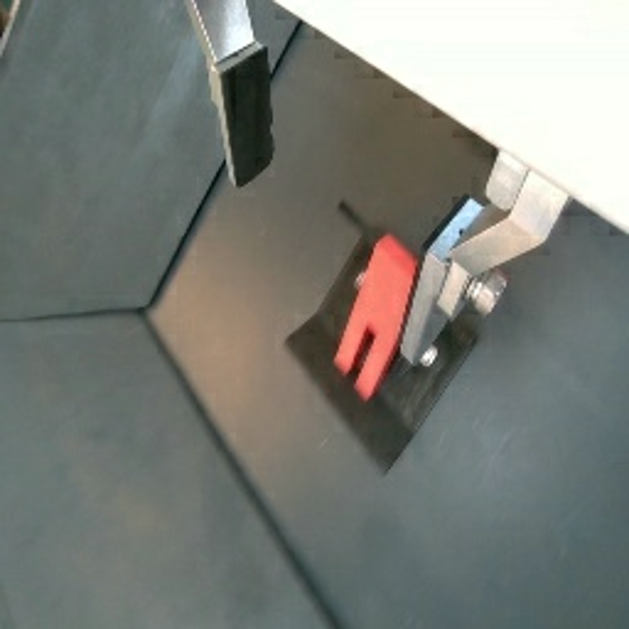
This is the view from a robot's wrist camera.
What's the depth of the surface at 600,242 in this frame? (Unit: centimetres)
28.0 cm

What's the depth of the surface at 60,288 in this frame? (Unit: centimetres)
43.6 cm

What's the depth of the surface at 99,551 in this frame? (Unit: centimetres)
34.1 cm

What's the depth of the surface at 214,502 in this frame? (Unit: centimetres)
37.3 cm

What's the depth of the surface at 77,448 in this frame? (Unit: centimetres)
38.0 cm

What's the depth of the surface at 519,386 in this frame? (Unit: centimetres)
29.6 cm

